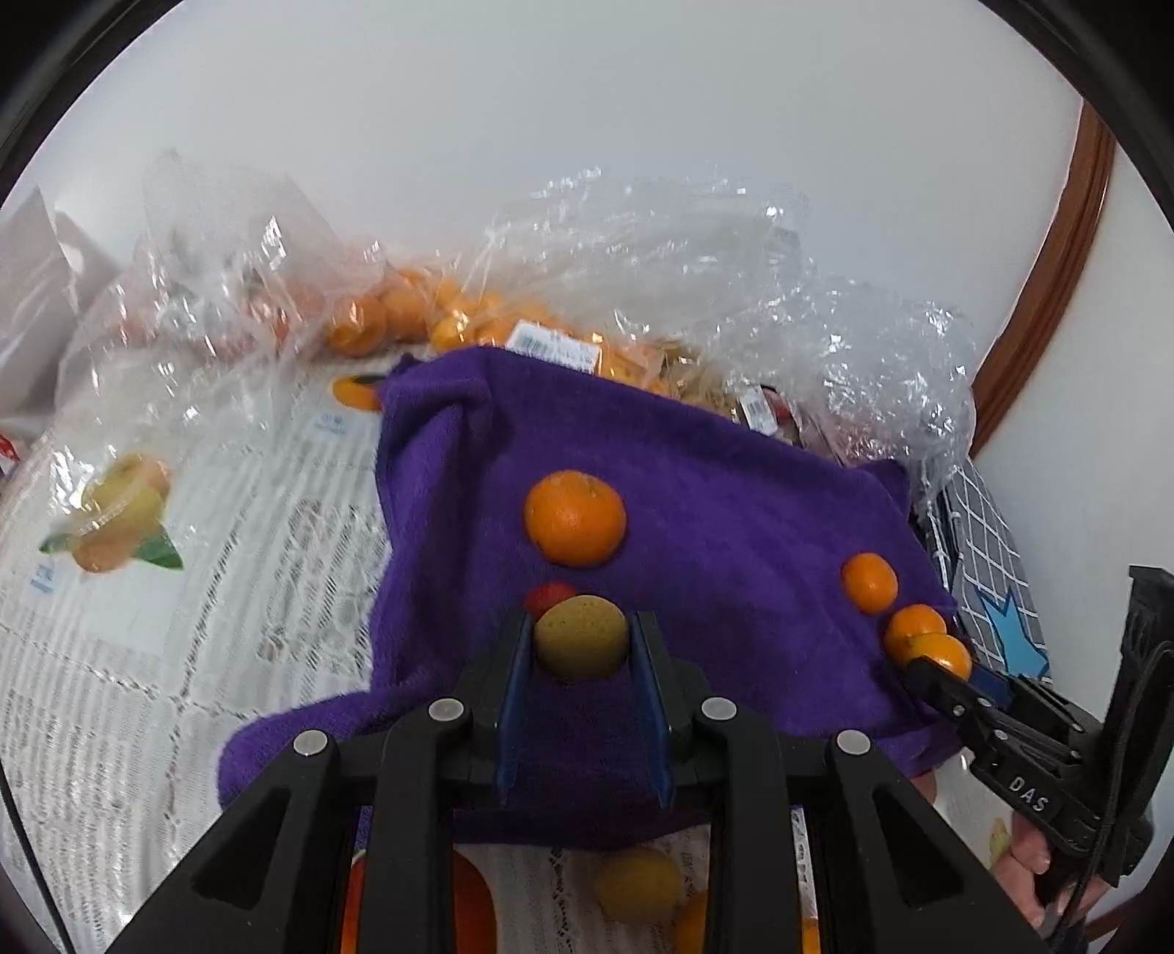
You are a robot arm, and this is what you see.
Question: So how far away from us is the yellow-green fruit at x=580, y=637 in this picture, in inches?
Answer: Roughly 4.4 in.

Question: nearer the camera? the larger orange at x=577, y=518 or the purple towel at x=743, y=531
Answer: The larger orange, by the look of it.

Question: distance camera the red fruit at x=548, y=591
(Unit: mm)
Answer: About 152 mm from the camera.

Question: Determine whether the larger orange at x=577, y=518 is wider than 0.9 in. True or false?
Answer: True

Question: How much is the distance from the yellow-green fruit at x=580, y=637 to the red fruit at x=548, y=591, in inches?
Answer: My estimate is 1.7 in.

